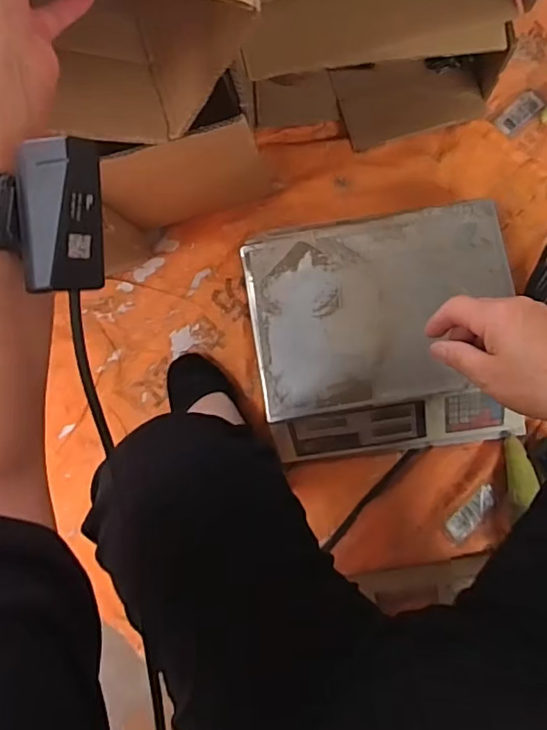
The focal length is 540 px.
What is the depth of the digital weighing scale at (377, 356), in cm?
71.8
